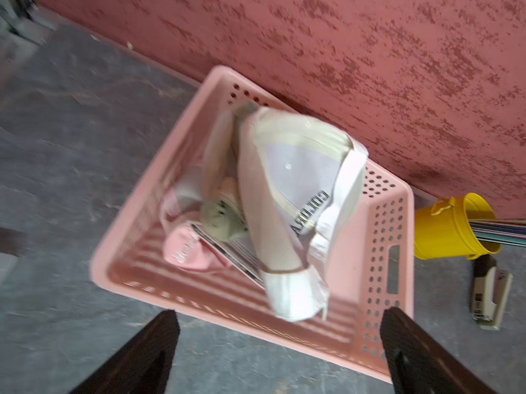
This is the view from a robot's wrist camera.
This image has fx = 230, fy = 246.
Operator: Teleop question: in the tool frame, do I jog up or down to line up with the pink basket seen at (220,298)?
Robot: down
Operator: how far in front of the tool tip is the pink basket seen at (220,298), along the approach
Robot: about 13 centimeters
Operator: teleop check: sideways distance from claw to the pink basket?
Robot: left by 7 centimeters
